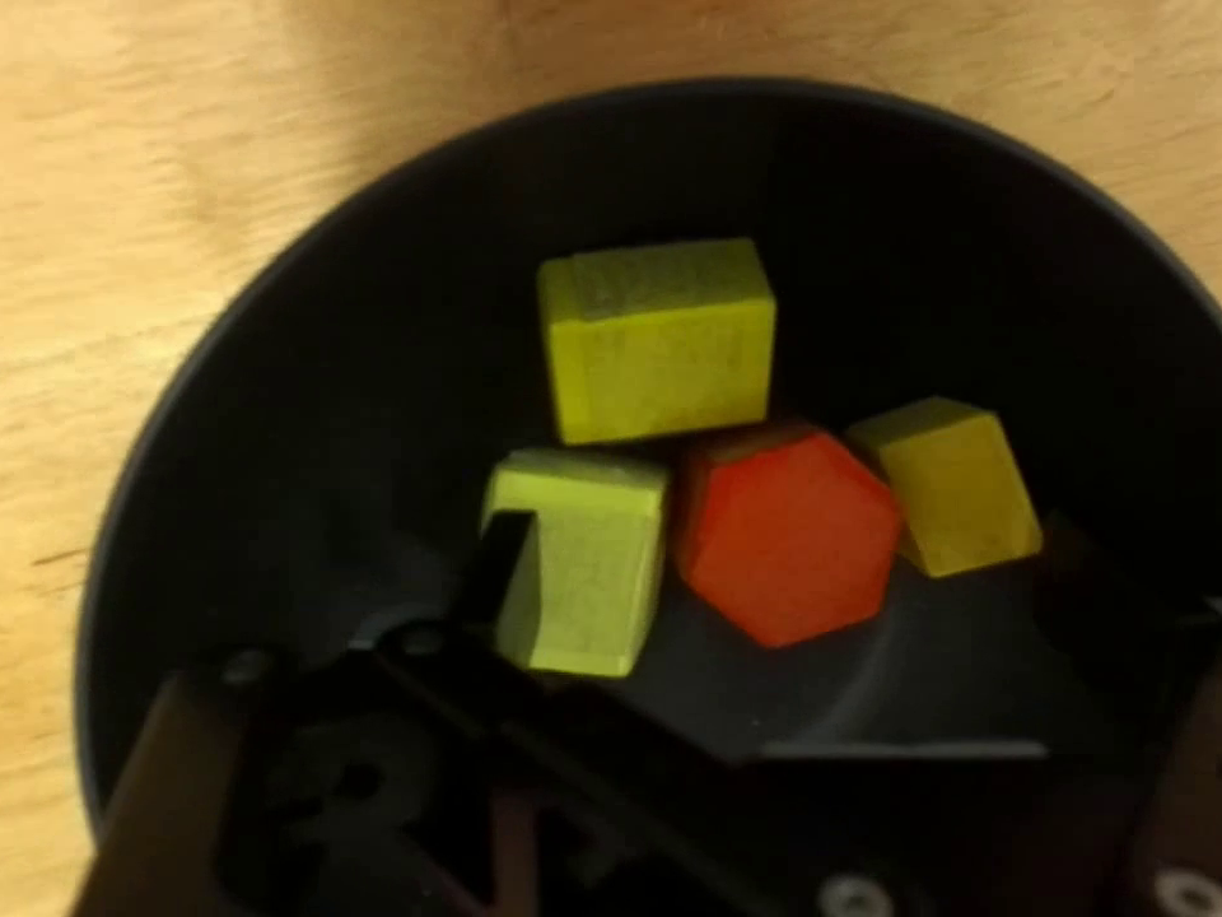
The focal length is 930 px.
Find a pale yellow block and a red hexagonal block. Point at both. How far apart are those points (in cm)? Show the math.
Pale yellow block: at (938, 447), depth ≈ 16.1 cm
Red hexagonal block: at (792, 517), depth ≈ 15.7 cm
Offset across the image ≈ 2.9 cm
Depth offset = 16.1 − 15.7 = 0.4 cm
Distance = √(offset across the image² + depth offset²) = √(2.9² + 0.4²) = 2.9 cm
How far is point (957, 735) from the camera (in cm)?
18.4
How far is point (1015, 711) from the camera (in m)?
0.18
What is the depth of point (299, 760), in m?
0.10
